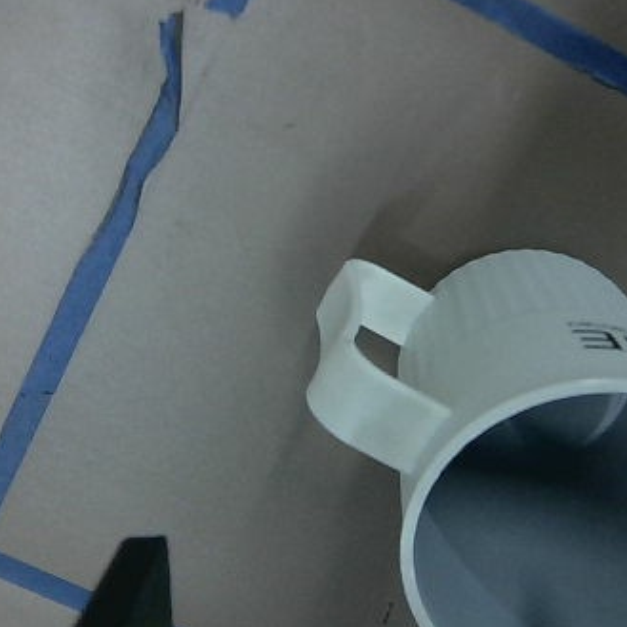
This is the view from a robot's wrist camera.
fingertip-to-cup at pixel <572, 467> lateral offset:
Right 0.052 metres
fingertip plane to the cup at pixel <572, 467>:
0.116 metres
